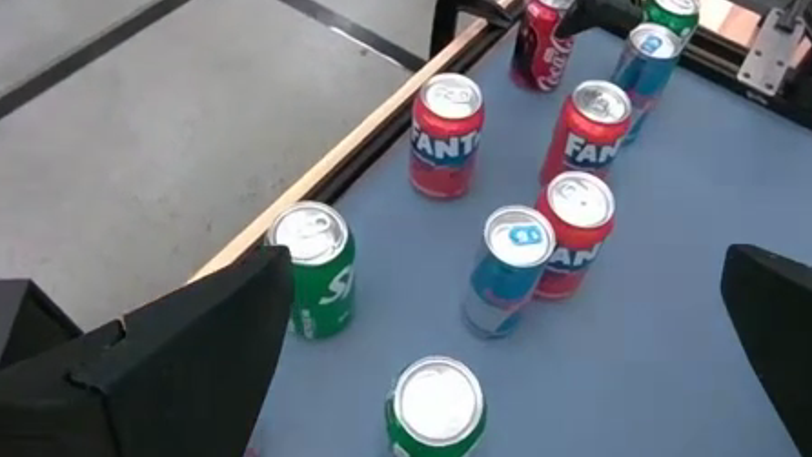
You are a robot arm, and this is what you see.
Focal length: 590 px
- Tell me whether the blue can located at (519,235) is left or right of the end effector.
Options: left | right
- right
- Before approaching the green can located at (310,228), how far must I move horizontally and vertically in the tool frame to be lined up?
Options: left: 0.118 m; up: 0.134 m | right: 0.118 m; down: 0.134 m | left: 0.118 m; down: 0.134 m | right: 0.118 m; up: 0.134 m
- left: 0.118 m; down: 0.134 m
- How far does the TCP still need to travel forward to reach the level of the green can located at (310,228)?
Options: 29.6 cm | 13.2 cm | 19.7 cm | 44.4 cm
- 29.6 cm
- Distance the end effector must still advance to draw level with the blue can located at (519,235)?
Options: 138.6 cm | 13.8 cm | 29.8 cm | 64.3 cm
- 29.8 cm
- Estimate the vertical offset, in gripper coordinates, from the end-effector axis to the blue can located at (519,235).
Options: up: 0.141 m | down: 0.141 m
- down: 0.141 m
